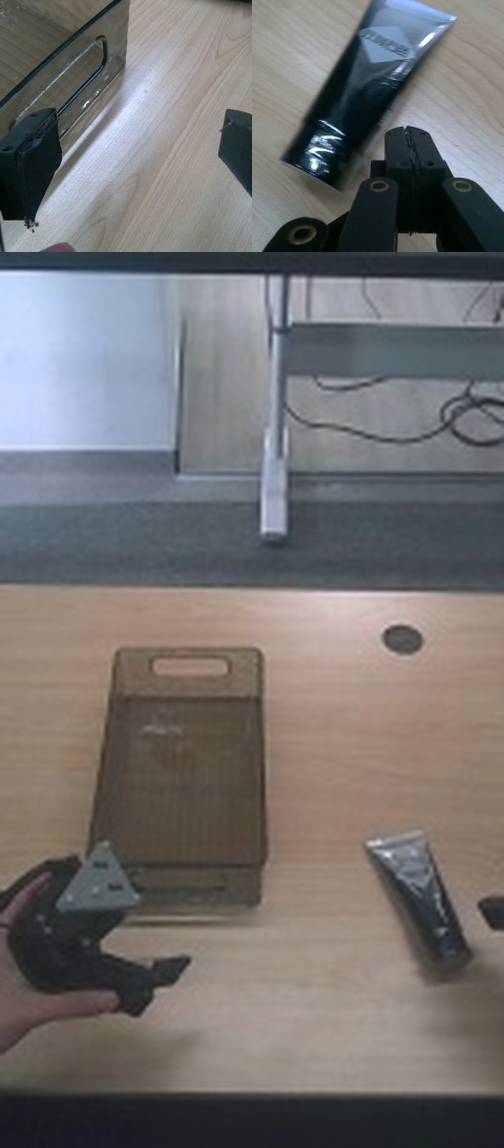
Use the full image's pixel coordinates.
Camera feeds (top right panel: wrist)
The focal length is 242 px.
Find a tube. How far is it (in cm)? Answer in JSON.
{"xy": [374, 83], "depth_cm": 13.6}
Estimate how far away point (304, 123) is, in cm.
12.5
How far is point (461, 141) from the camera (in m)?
0.151
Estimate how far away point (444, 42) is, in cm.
17.0
